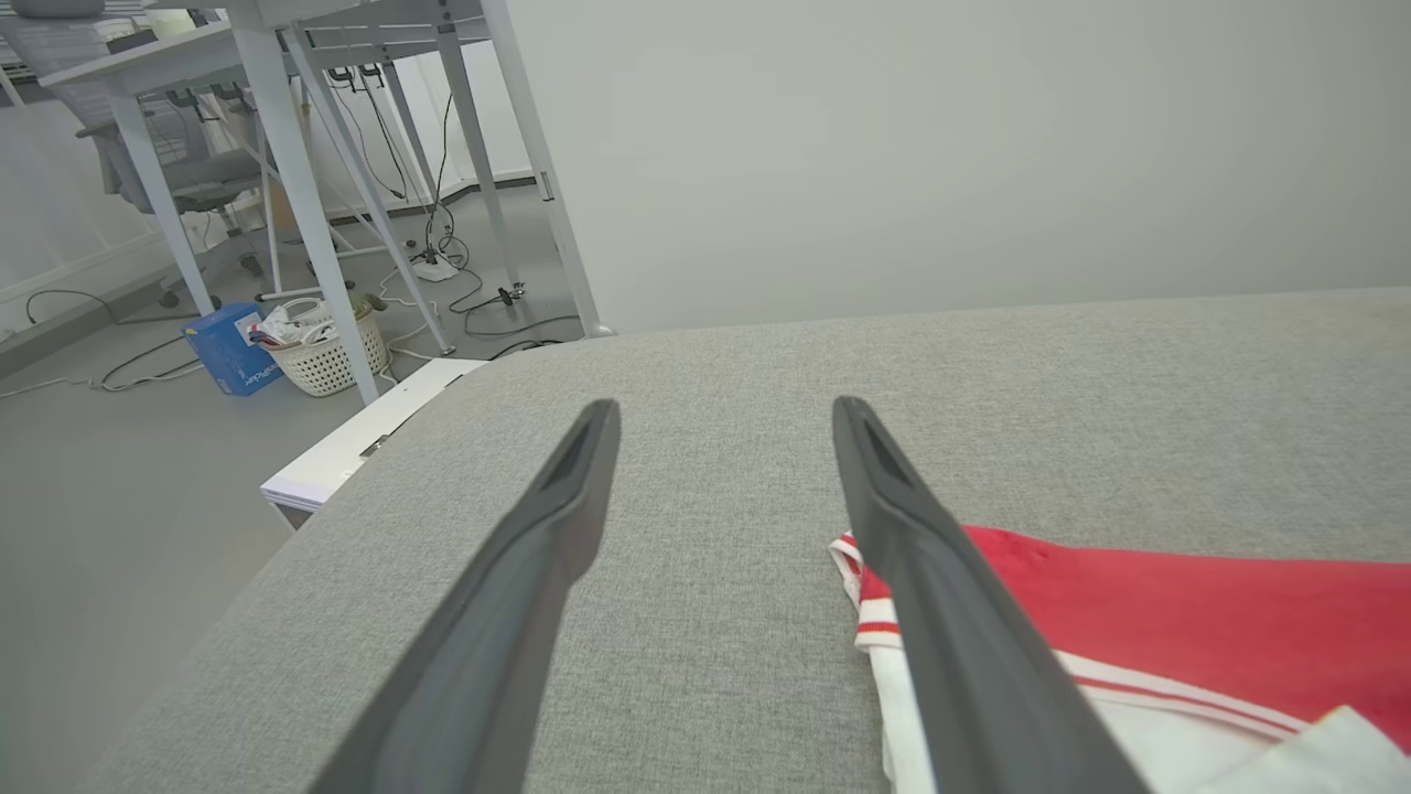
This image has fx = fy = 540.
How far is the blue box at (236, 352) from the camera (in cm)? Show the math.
Real size: about 21.9 cm
Opposite edges: (217, 311), (255, 391)
Size in the image = sqrt((255 - 217)^2 + (391 - 311)^2) = 89 px
Depth = focal length * real size / size in the image = 540 * 21.9 / 89 = 132.9 cm
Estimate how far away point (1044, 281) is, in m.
0.59
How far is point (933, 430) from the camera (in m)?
0.28
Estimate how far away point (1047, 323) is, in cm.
37.0
